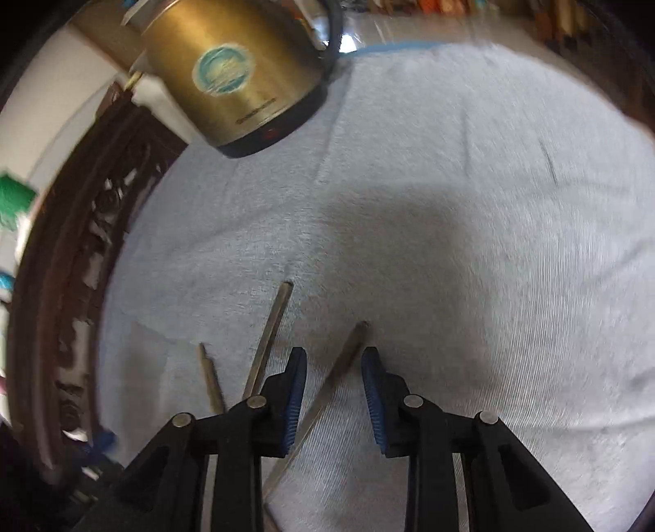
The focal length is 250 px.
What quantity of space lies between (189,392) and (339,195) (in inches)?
7.12

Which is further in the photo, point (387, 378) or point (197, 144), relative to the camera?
point (197, 144)

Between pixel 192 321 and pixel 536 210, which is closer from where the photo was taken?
pixel 536 210

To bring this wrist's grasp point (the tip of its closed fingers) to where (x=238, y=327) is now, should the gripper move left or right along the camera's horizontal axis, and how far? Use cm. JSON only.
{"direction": "left", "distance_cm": 6.2}

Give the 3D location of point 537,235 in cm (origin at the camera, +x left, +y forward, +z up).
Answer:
(-11.0, 9.9, 2.9)

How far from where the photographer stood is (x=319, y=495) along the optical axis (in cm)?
10.4

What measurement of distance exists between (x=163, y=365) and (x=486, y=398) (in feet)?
0.788

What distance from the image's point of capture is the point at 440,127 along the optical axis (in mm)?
140

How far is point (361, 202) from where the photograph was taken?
146mm

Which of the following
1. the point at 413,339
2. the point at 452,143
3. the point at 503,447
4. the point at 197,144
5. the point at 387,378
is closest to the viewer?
the point at 503,447

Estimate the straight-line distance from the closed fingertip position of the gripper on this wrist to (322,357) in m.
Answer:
0.006

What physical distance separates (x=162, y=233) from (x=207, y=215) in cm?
9.5

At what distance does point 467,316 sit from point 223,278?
161mm

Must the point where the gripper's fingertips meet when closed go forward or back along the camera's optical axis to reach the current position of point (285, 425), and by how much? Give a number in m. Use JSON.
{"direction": "back", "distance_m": 0.056}

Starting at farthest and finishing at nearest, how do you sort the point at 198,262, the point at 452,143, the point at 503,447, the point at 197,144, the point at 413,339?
the point at 197,144
the point at 198,262
the point at 452,143
the point at 413,339
the point at 503,447

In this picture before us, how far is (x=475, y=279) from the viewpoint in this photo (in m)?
0.108

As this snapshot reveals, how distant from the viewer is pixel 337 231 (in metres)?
0.147

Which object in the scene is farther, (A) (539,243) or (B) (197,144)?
(B) (197,144)

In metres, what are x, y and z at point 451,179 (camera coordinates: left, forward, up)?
(-0.071, 0.127, 0.065)

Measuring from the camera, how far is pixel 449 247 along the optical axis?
11.8 cm

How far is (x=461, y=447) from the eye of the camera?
0.065 meters

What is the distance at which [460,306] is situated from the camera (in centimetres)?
10.8

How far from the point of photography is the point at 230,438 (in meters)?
0.061

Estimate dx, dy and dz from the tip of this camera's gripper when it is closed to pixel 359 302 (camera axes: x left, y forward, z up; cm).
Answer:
(-1.3, -0.1, 2.9)

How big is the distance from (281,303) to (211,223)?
0.121 m

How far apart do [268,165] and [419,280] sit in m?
0.163

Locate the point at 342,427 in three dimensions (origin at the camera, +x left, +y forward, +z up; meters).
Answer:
(-0.005, 0.113, -0.069)
